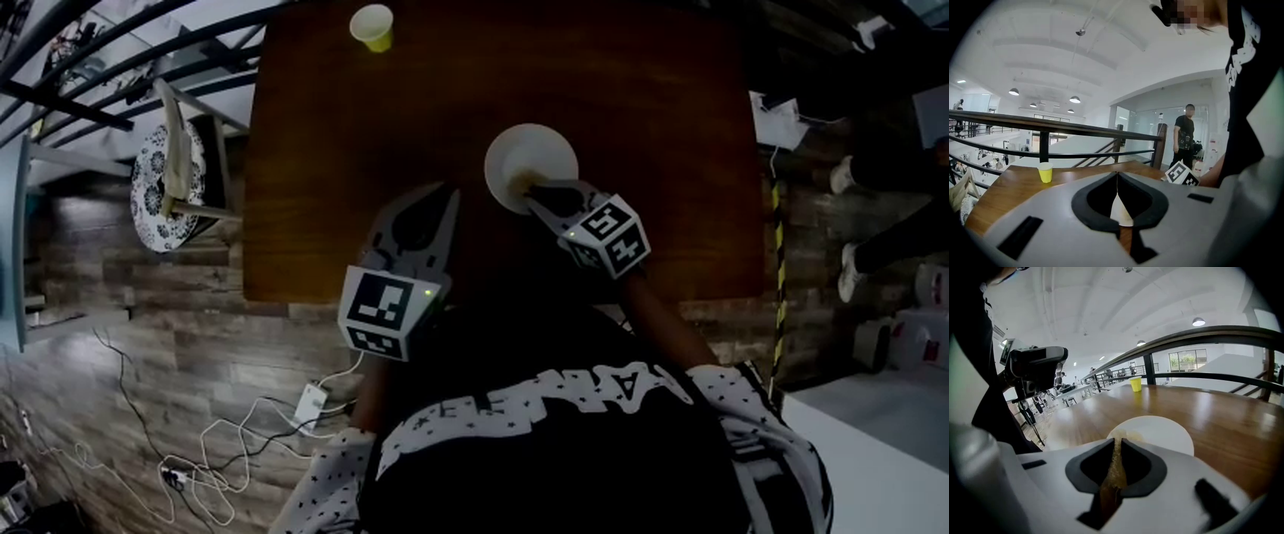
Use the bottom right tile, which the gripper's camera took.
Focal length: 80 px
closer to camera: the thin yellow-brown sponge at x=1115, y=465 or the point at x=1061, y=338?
The thin yellow-brown sponge at x=1115, y=465 is the nearer one.
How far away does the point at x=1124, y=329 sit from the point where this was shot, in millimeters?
It's roughly 3327 millimeters from the lens.
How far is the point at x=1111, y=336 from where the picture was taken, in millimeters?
It's roughly 3514 millimeters from the lens.
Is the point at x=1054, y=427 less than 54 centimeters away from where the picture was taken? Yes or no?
yes
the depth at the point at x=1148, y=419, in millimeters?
173 millimeters.
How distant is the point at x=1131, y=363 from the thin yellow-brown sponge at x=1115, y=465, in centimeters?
Estimated: 562.3 centimeters.
